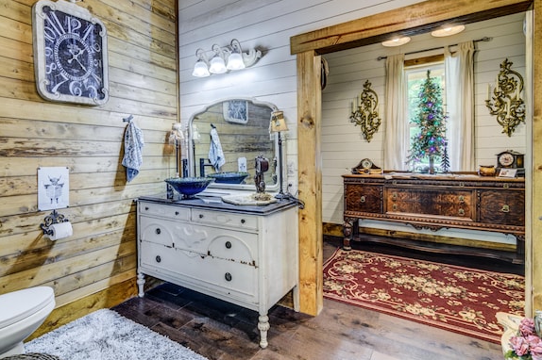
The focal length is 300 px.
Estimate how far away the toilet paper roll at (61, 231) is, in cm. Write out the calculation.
Edge pixels: (47, 235), (72, 230)
True size: about 17.7 cm
Size in pixels = sqrt((72 - 47)^2 + (235 - 230)^2) = 25 px
Depth = focal length * true size / size in pixels = 300 * 17.7 / 25 = 212.4 cm
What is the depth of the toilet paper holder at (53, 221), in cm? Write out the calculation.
Edge pixels: (43, 233), (63, 214)
True size: about 19.8 cm
Size in pixels = sqrt((63 - 43)^2 + (233 - 214)^2) = 28 px
Depth = focal length * true size / size in pixels = 300 * 19.8 / 28 = 212.1 cm
